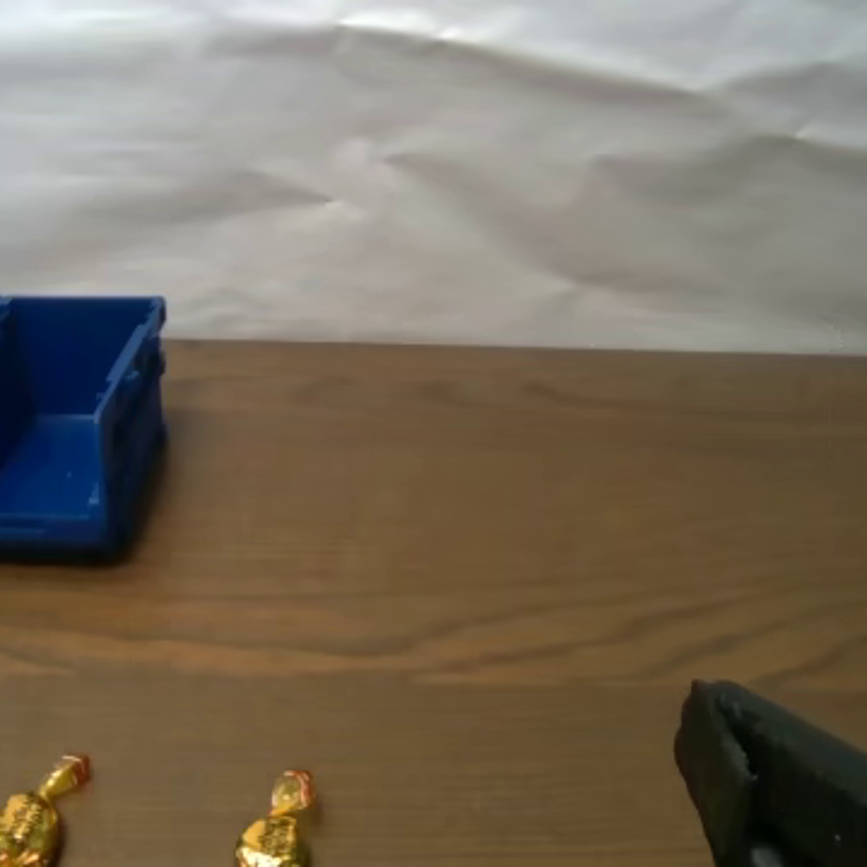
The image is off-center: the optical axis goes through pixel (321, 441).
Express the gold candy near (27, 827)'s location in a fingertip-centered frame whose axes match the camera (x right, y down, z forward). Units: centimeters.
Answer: (-9.6, 9.5, 15.6)
